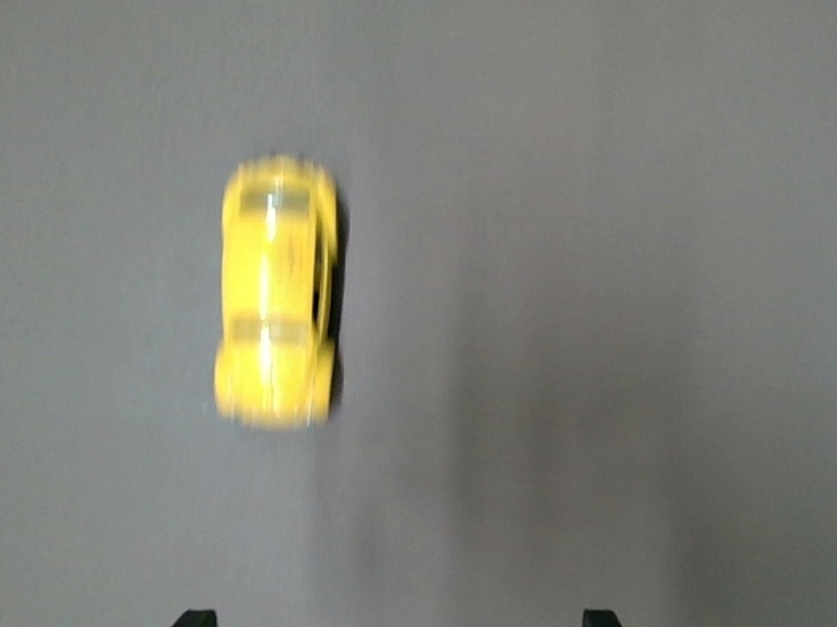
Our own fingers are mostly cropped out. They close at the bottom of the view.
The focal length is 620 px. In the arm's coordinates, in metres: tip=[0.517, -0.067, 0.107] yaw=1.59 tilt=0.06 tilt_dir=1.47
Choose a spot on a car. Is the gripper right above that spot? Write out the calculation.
Car: pixel (276, 292)
Spot straight below the gripper: (404, 504)
Gap right in the image ≈ -0.045 m
Gap up in the image ≈ 0.093 m
Image right, in the arm's axes = (cos(yaw), sin(yaw)) = (cos(1.59), sin(1.59)) = (-0.019, 1.000)
Image up, in the arm's axes = (-sin(yaw), cos(yaw)) = (-1.000, -0.019)
Move = gap right × image right + gap up × image up = -0.045 × (-0.019, 1.000) + 0.093 × (-1.000, -0.019) = (-0.092, -0.047) m
Target = tip + move = (0.517, -0.067) + (-0.092, -0.047) = (0.425, -0.114) m
Length of the move = √((-0.092)² + (-0.047)²) = 0.103 m
Lined up (within 0.02 m)? 0.103 ≥ 0.02, so no
